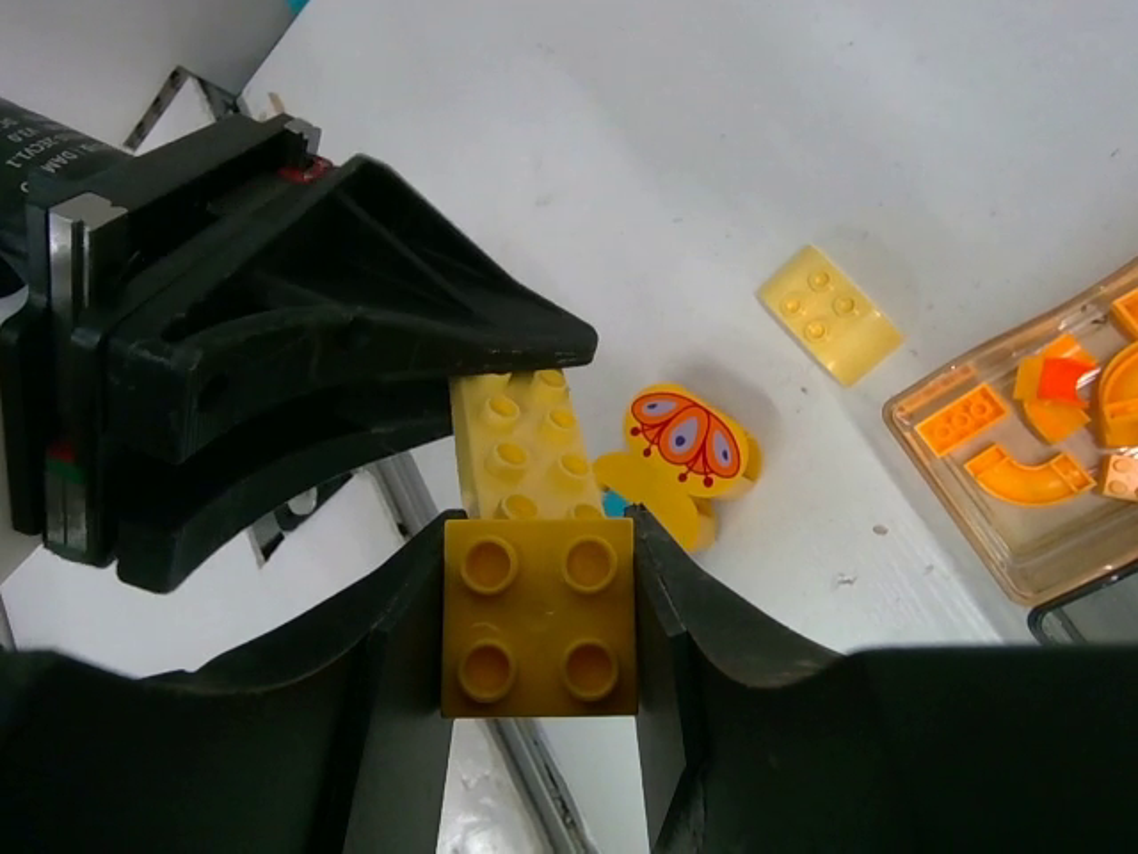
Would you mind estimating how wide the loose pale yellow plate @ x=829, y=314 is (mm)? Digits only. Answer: 33
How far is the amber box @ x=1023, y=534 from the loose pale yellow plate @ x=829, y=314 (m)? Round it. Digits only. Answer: 0.12
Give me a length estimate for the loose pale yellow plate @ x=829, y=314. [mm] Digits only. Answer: 62
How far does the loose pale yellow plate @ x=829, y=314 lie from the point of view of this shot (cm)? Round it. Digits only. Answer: 30
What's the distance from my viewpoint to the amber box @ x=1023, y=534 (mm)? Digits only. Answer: 277
